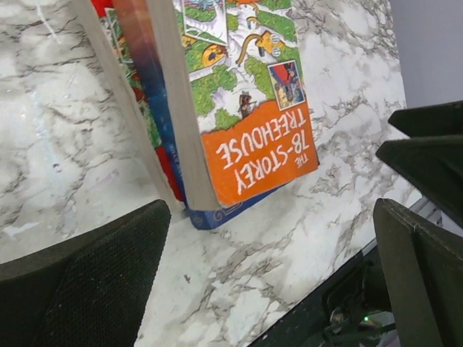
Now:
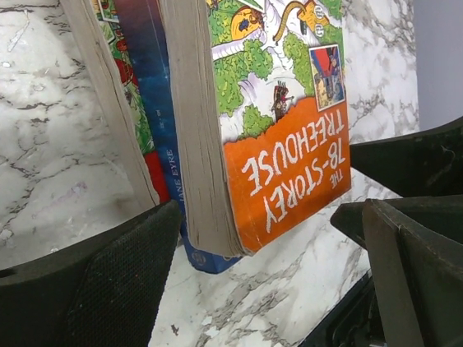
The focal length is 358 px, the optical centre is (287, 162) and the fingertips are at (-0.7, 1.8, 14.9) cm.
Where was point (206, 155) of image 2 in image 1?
[192, 143]
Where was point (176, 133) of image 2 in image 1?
[173, 132]
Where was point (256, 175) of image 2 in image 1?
[228, 155]
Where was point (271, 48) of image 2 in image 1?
[235, 69]
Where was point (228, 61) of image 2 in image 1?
[201, 81]
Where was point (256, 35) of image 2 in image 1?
[222, 62]
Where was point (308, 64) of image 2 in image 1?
[268, 77]
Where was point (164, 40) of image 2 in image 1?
[161, 71]
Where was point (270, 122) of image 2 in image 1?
[237, 120]
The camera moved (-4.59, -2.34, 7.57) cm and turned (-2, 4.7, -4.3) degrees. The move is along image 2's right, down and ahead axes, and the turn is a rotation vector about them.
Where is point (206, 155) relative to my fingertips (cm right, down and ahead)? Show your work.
In image 1: (192, 143)
Lens distortion: small
Corrected for the turn = (192, 143) rotated by (2, -4.7, 4.3) degrees = (162, 121)
Shift in x = 162 - 206 = -44 px
Pixels from centre = 162 - 287 = -125 px
Depth = (focal length · move right - pixels from centre · move ahead) / shift = (358 · (-4.59) - (-125) · 7.57) / (-44) = (-1643.22 - (-946.25)) / (-44) = -696.97 / (-44) = 15.8 cm
Right of the camera = (x - centre x) · depth / focal length = (206 - 287) · 15.8 / 358 = -3.6 cm
Down from the camera = (y - centre y) · depth / focal length = (155 - 162) · 15.8 / 358 = -0.3 cm
Offset = (right, down, depth) - fingertips = (-3.6, -0.3, 15.8) - (-0.7, 1.8, 14.9) = (-2.9, -2.1, 0.9) cm
Between the fingers? no
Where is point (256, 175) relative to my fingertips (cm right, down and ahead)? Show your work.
In image 1: (228, 155)
Lens distortion: small
Corrected for the turn = (228, 155) rotated by (2, -4.7, 4.3) degrees = (198, 137)
Shift in x = 198 - 256 = -58 px
Pixels from centre = 198 - 287 = -89 px
Depth = (focal length · move right - pixels from centre · move ahead) / shift = (358 · (-4.59) - (-89) · 7.57) / (-58) = (-1643.22 - (-673.73)) / (-58) = -969.49 / (-58) = 16.7 cm
Right of the camera = (x - centre x) · depth / focal length = (256 - 287) · 16.7 / 358 = -1.4 cm
Down from the camera = (y - centre y) · depth / focal length = (175 - 162) · 16.7 / 358 = 0.6 cm
Offset = (right, down, depth) - fingertips = (-1.4, 0.6, 16.7) - (-0.7, 1.8, 14.9) = (-0.7, -1.2, 1.8) cm
Between the fingers? no
